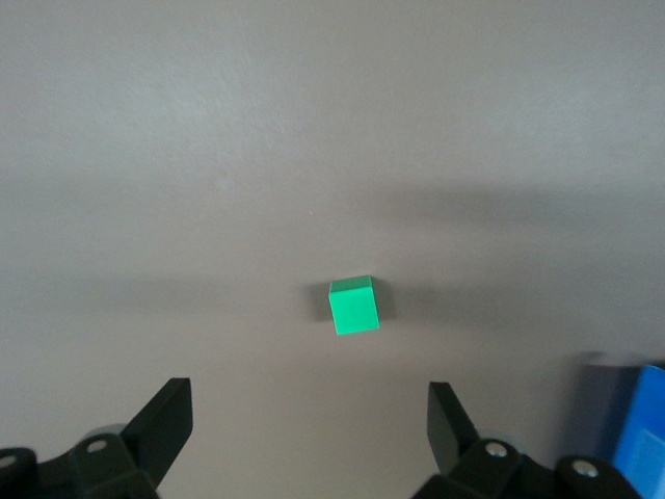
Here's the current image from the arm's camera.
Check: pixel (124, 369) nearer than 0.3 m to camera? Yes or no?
no

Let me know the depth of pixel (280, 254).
The camera sees pixel (280, 254) at a depth of 33.8 cm.

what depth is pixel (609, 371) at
From where the picture was taken, pixel (609, 371) is about 35.1 cm away.

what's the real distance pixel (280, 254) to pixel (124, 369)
As the crow flies, pixel (280, 254) to pixel (124, 369) is 18.4 cm.

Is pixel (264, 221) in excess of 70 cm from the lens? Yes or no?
no

